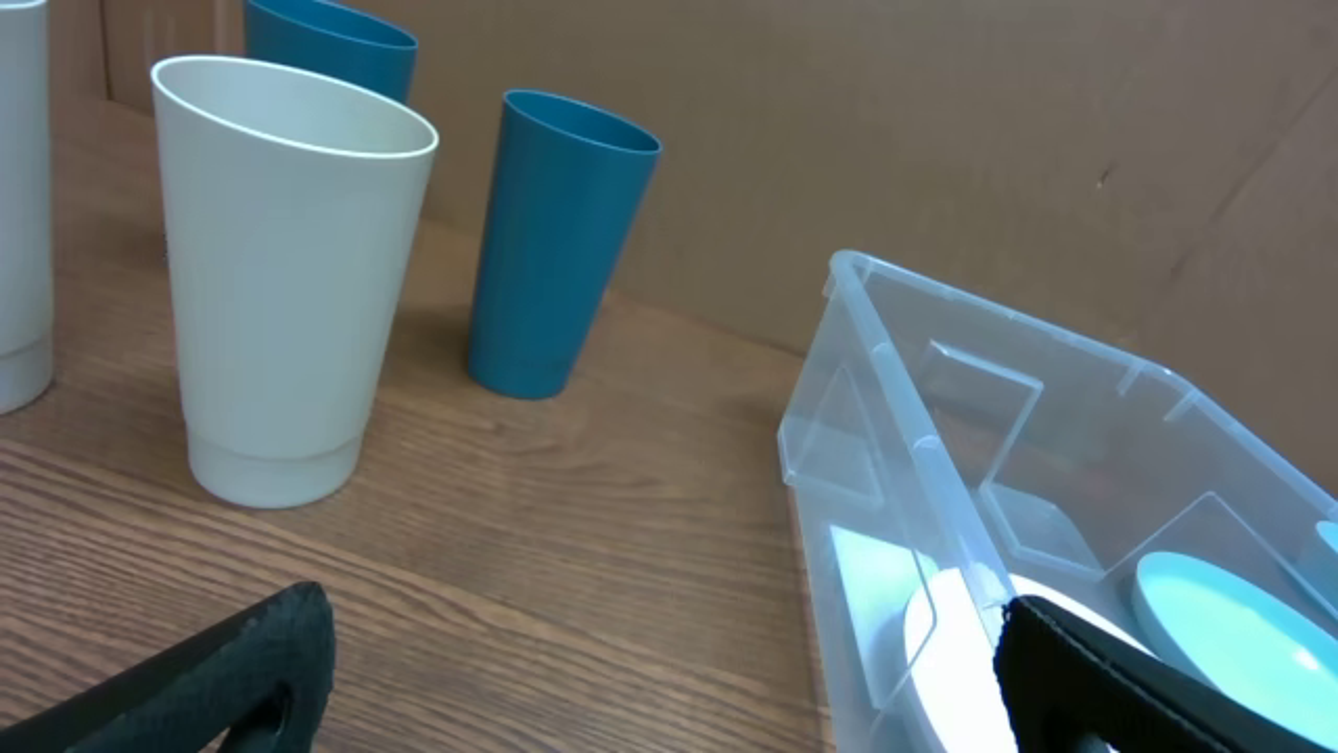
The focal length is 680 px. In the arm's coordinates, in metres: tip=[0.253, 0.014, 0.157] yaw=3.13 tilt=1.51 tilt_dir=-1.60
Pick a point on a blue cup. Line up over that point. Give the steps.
Blue cup: at (573, 166)
Going straight down, the gripper lands: below the picture
Error right in the picture ≈ -0.047 m
Error up in the picture ≈ 0.280 m
Picture right, in the arm's axes = (cos(yaw), sin(yaw)) = (cos(3.13), sin(3.13)) = (-1.000, 0.012)
Picture up, in the arm's axes = (-sin(yaw), cos(yaw)) = (-0.012, -1.000)
Move = error right × picture right + error up × picture up = -0.047 × (-1.000, 0.012) + 0.280 × (-0.012, -1.000) = (0.044, -0.281) m
Goal = tip + move = (0.253, 0.014) + (0.044, -0.281) = (0.297, -0.267) m
Length of the move = √(0.044² + (-0.281)²) = 0.284 m
Already lined up (within 0.02 m)? 0.284 ≥ 0.02, so no
